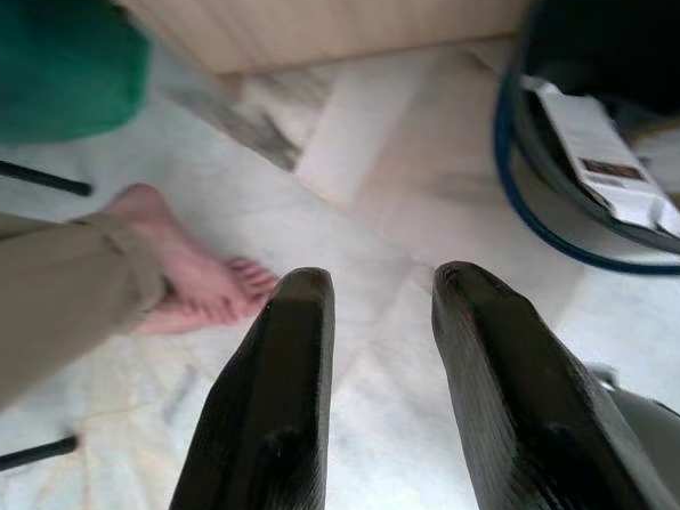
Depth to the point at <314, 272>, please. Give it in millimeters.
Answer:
91
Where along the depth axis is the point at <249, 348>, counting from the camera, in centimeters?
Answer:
6.8
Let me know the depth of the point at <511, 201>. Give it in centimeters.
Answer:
44.8
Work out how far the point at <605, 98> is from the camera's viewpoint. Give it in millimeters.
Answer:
544
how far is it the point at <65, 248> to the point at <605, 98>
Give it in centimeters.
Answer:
61.5
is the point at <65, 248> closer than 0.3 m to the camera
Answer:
no
